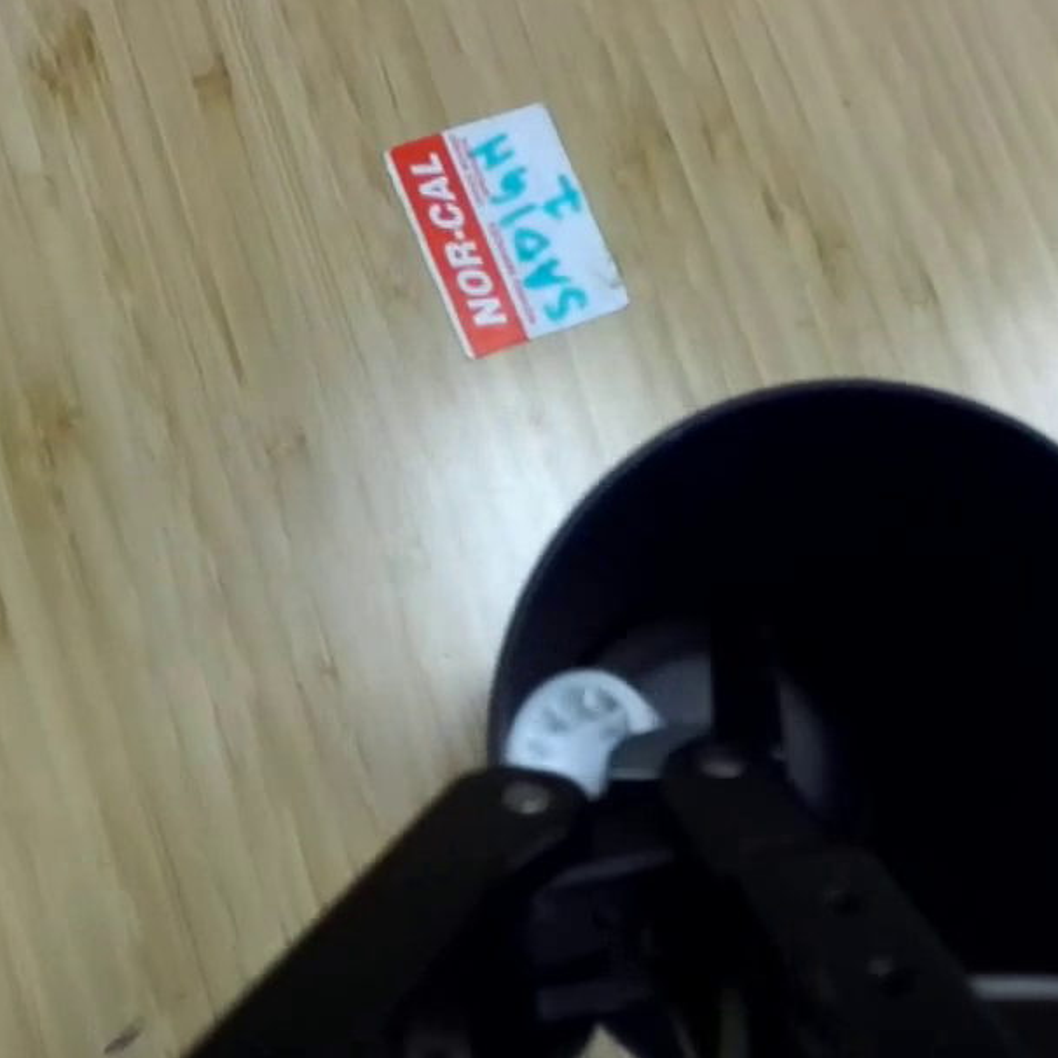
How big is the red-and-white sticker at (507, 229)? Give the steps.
Real span ~ 5.0 cm
Edges: (464, 126), (550, 332)
Span in the image = sqrt((550 - 464)**2 + (332 - 126)**2) = 223 px
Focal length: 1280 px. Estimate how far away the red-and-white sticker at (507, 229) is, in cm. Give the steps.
Distance from the camera = focal length * real span / span in the image = 1280 * 5.0 / 223 = 28.7 cm
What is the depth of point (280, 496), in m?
0.258
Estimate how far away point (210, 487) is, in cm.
25.6
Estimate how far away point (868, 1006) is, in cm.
8.5
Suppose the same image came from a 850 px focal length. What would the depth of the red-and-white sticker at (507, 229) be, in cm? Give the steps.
Distance from the camera = focal length * real span / span in the image = 850 * 5.0 / 223 = 19.1 cm
